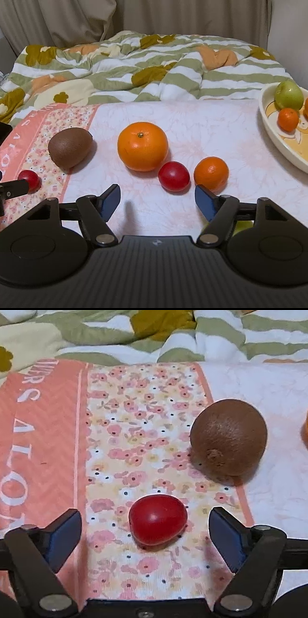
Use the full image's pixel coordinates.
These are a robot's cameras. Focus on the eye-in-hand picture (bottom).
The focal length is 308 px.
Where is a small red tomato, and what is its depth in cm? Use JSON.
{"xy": [157, 519], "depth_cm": 17.1}
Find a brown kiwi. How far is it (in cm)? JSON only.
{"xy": [228, 437], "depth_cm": 19.4}
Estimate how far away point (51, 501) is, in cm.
19.7
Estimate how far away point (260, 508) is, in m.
0.199
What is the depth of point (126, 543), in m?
0.183
